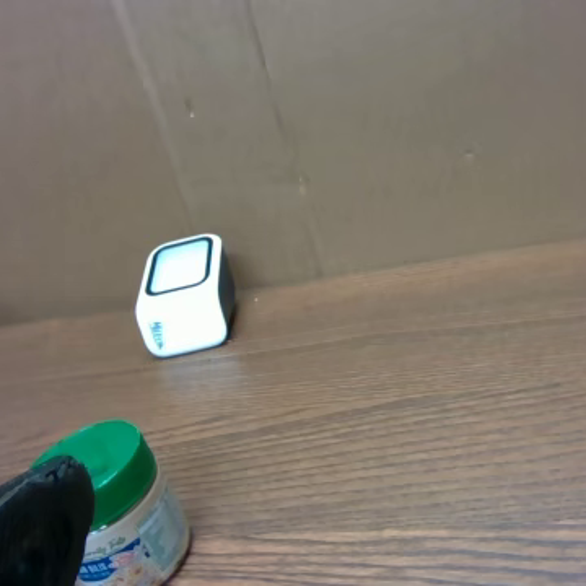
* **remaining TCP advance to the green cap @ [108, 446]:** 0.158 meters
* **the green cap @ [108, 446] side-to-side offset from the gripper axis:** 0.134 meters left
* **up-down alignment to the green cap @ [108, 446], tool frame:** 0.130 meters down
